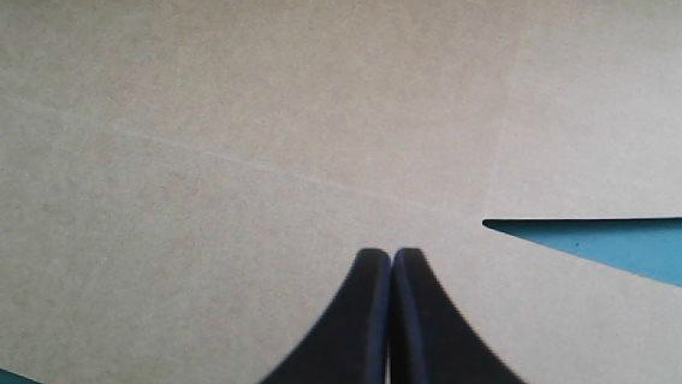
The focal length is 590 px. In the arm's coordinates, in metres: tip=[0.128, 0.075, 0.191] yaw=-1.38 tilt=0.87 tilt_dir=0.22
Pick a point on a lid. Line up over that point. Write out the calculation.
Lid: at (302, 54)
Where the gripper would land: (394, 369)
Error right in the image ≈ -0.045 m
Error up in the image ≈ 0.143 m
Image right, in the arm's axes = (cos(yaw), sin(yaw)) = (cos(-1.38), sin(-1.38)) = (0.190, -0.982)
Image up, in the arm's axes = (-sin(yaw), cos(yaw)) = (0.982, 0.190)
Move = error right · image right + error up · image up = -0.045 · (0.190, -0.982) + 0.143 · (0.982, 0.190) = (0.132, 0.071) m
Goal = tip + move = (0.128, 0.075) + (0.132, 0.071) = (0.260, 0.146) m
Distance to move = √(0.132² + 0.071²) = 0.150 m
Lined up before the move (within 0.02 m)? 0.150 ≥ 0.02, so no
